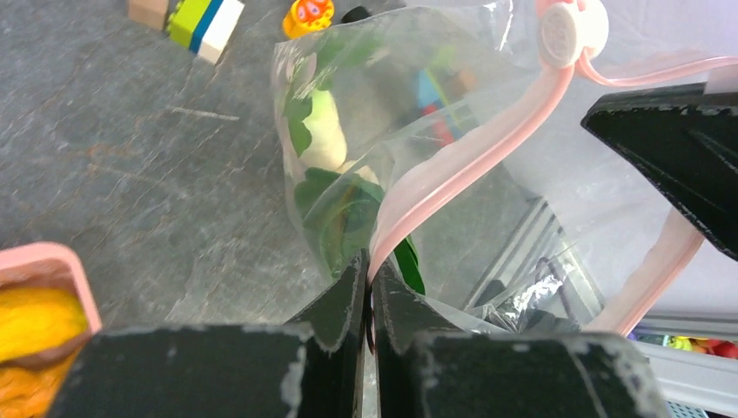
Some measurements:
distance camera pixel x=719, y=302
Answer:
611 mm.
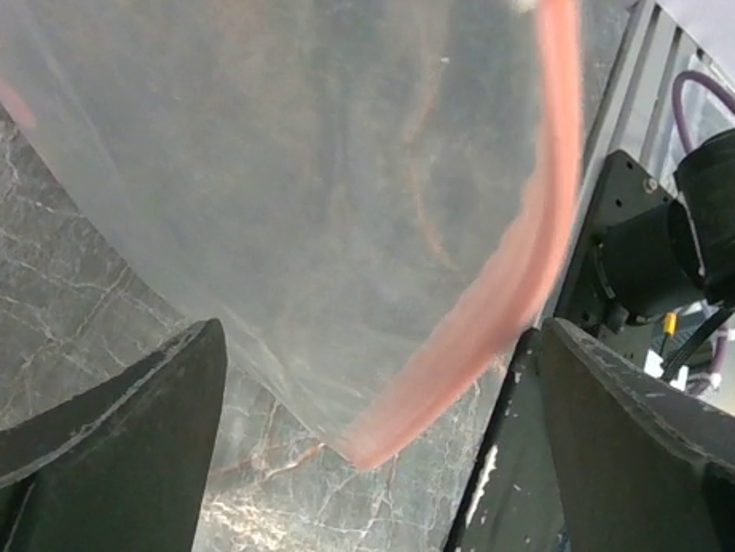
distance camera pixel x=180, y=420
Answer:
118 mm.
